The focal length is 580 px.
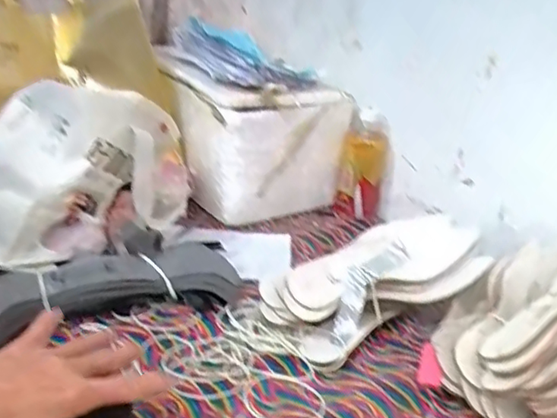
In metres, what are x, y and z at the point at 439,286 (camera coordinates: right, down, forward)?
(0.204, 0.098, 0.728)

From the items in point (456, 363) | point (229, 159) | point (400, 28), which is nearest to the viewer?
point (456, 363)

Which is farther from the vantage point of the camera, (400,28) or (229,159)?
(400,28)

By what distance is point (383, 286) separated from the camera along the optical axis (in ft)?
2.352

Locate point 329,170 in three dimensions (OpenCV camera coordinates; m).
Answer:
(0.091, -0.069, 1.031)

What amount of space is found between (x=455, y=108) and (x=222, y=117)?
37.2cm

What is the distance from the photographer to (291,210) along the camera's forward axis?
3.297 feet

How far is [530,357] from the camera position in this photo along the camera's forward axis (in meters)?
0.532

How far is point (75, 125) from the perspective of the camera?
29.90 inches

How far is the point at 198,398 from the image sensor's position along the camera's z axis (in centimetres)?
56.8

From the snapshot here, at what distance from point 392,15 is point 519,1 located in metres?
0.236

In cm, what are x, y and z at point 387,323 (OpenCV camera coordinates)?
(13.7, 14.4, 72.6)

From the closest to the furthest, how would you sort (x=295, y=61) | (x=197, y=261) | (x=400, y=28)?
(x=197, y=261)
(x=400, y=28)
(x=295, y=61)

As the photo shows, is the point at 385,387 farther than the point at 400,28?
No

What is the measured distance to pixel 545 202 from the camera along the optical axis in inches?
32.83

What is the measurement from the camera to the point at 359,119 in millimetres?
1004

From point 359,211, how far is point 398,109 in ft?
0.631

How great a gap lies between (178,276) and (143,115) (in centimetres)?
22.8

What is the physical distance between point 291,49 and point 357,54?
0.534 ft

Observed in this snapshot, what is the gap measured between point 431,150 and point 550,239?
0.275m

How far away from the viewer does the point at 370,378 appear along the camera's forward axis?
0.627m

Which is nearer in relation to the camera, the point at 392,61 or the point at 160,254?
the point at 160,254

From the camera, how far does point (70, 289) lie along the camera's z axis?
64.9 cm
